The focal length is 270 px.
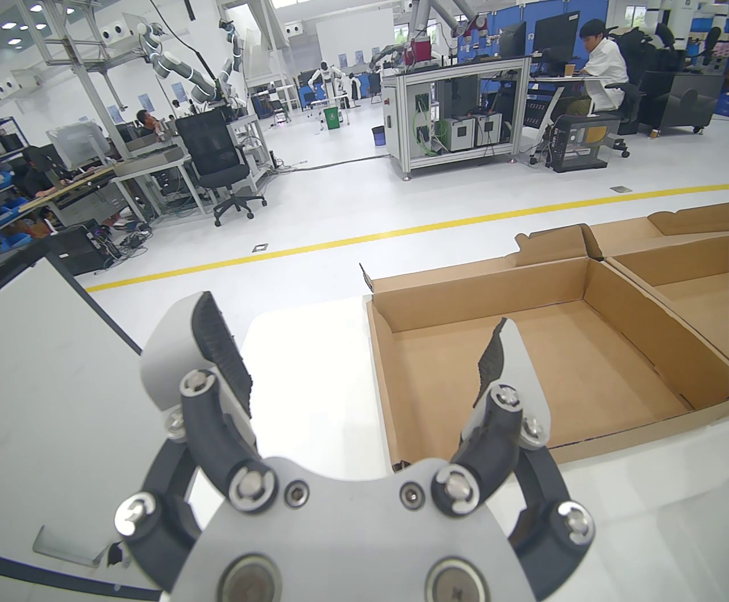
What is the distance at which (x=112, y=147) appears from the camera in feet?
11.10

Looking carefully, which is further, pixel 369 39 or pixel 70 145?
pixel 369 39

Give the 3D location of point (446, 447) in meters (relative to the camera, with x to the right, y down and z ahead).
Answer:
(0.091, 0.143, 0.270)

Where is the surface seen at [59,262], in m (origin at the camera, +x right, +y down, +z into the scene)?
(-0.496, -0.071, 0.422)

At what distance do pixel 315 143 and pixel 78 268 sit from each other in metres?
3.88

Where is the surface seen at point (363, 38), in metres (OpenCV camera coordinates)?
(0.155, -5.178, 5.007)

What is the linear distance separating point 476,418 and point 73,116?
19.959ft

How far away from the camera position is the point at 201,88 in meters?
2.81

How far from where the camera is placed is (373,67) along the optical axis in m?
3.76

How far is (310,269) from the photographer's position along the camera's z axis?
1951mm

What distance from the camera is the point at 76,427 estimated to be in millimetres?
405

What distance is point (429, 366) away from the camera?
0.35m

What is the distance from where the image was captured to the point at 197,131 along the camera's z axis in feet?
8.83

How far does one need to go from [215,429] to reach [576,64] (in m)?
3.99

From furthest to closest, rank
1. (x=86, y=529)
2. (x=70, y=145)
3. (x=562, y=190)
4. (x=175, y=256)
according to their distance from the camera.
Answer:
(x=70, y=145), (x=175, y=256), (x=562, y=190), (x=86, y=529)

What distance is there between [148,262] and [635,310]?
329.8 centimetres

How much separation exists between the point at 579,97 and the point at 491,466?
3798mm

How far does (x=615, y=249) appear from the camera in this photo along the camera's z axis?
366 mm

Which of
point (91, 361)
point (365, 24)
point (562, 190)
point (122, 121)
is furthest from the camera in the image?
point (365, 24)

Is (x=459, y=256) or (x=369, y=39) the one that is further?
(x=369, y=39)

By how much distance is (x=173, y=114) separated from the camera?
12.080 feet

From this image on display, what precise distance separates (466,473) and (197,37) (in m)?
5.68

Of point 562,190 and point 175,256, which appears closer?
point 562,190
